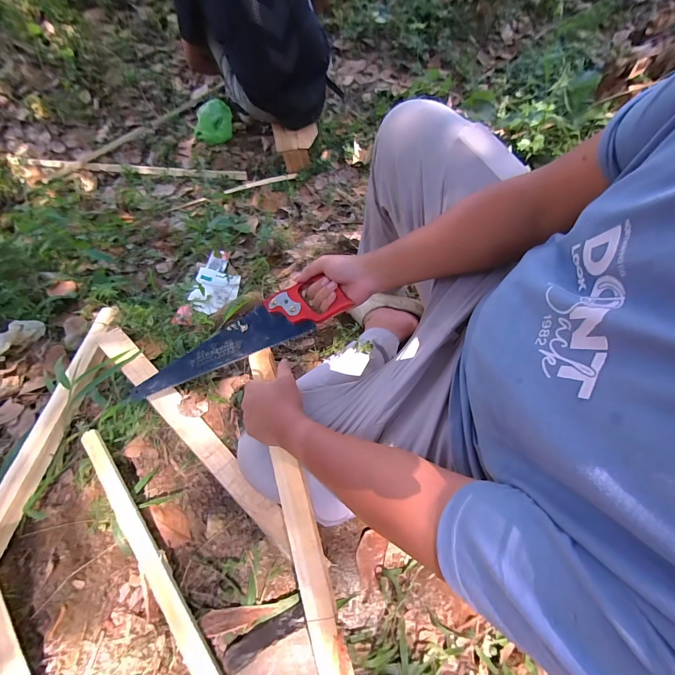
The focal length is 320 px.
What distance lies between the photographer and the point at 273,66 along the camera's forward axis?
4.040ft

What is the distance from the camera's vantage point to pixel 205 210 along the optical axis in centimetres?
131.6

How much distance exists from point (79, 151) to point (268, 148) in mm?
965

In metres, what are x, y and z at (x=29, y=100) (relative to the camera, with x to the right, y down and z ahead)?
(-1.661, -1.279, 1.713)

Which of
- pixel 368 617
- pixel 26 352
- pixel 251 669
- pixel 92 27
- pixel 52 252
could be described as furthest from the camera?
pixel 92 27

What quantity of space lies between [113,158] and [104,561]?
5.947 feet

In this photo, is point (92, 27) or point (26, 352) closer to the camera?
point (26, 352)

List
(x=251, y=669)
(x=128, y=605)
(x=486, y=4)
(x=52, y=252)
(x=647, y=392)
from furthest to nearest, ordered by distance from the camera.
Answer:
(x=486, y=4) > (x=52, y=252) > (x=128, y=605) > (x=251, y=669) > (x=647, y=392)

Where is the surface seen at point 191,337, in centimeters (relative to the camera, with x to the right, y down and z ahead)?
(-34.8, -0.1, 75.5)

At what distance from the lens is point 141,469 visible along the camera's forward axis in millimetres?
606

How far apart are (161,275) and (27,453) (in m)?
0.700

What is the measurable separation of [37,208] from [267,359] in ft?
5.250

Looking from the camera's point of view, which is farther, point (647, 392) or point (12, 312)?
point (12, 312)

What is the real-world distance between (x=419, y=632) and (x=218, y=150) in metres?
1.949

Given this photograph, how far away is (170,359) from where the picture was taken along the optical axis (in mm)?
729

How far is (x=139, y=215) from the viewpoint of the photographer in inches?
55.34

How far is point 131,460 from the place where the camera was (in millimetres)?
608

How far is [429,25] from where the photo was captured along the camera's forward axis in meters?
1.633

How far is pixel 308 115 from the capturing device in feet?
4.495

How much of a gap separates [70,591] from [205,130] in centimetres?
175.9

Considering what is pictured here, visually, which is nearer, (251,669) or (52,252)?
(251,669)

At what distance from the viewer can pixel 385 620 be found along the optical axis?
1.946ft

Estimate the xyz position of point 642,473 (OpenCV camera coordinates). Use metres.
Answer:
(0.166, 0.074, 0.173)
